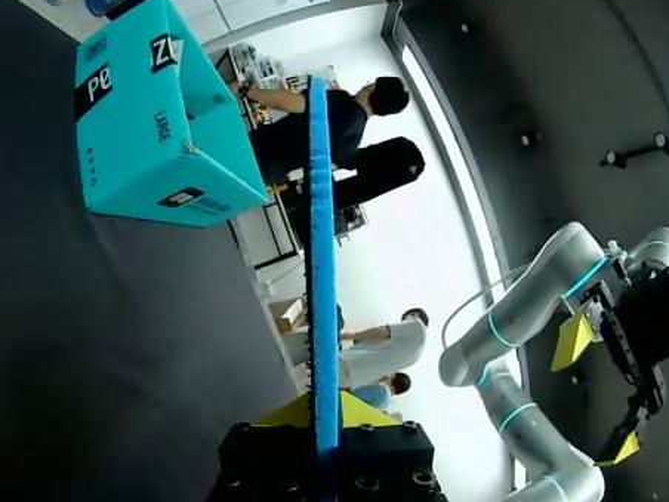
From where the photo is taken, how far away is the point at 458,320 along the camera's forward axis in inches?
127.26

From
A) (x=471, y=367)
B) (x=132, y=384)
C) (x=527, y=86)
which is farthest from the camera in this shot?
(x=527, y=86)

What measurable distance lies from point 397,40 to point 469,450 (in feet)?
17.378

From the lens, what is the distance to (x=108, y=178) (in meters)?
0.275

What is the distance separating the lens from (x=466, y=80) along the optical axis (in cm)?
282.4

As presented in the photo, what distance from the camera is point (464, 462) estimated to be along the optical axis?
10.522 ft

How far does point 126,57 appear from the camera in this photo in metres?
0.268

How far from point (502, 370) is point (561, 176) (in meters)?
2.807

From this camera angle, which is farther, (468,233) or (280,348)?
(468,233)

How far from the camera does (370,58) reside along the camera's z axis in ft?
10.773

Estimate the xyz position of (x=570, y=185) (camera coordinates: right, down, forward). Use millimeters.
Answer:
(2276, -677, 2347)

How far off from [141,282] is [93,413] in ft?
0.652

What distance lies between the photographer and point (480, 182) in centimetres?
288.4

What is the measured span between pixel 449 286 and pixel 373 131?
188.4 cm

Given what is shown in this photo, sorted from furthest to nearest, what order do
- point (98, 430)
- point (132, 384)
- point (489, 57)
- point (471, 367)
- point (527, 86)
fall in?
point (489, 57) → point (527, 86) → point (471, 367) → point (132, 384) → point (98, 430)

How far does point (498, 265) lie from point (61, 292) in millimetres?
3307

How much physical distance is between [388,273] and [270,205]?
1437mm

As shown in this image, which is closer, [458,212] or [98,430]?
[98,430]

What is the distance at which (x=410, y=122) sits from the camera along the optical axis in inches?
128.38

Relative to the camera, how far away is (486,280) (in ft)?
10.421

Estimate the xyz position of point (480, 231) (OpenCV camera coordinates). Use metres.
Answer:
(1.504, -0.218, 2.985)

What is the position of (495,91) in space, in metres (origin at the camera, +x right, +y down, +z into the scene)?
(1.752, -1.784, 2.782)

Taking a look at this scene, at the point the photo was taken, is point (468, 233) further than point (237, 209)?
Yes
